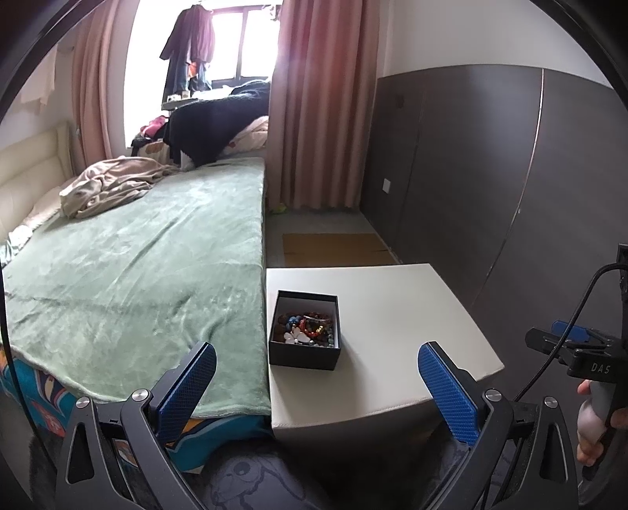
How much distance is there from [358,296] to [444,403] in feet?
1.40

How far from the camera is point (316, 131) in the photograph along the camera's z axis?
1521 mm

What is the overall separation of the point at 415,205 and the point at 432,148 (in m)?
0.34

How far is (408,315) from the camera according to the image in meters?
0.47

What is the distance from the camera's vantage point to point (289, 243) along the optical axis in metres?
1.51

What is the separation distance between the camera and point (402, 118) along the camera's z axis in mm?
1196

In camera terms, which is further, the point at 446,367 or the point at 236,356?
the point at 236,356

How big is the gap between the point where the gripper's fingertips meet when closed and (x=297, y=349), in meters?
0.21

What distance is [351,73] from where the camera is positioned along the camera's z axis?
126.4 centimetres

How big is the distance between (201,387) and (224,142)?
1.80 metres

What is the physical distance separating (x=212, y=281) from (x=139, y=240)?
378 mm

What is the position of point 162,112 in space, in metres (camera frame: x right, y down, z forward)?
(-1.416, -1.484, 1.521)

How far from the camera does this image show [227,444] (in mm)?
266

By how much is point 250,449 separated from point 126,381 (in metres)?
0.23

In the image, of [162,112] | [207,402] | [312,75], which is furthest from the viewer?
[162,112]

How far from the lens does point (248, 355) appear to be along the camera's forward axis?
0.37 m

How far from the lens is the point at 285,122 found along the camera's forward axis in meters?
1.44

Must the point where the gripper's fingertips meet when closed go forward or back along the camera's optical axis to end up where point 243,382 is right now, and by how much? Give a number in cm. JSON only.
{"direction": "forward", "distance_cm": 19.3}

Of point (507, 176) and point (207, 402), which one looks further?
point (507, 176)

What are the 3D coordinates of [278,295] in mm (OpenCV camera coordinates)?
(-63, 39, 407)

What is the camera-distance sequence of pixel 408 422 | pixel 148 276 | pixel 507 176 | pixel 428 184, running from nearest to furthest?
1. pixel 408 422
2. pixel 148 276
3. pixel 507 176
4. pixel 428 184

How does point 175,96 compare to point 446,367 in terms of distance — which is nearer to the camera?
point 446,367

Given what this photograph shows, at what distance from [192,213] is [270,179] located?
96.2 centimetres

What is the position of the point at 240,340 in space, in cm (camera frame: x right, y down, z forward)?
(-12.8, 11.5, 38.6)

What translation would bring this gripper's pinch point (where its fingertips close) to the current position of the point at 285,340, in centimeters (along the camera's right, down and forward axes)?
(-4.7, 7.0, 23.4)

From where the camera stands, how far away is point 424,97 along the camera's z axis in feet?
3.14

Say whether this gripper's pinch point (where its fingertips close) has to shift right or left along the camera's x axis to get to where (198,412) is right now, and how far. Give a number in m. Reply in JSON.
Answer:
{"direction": "left", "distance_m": 0.162}
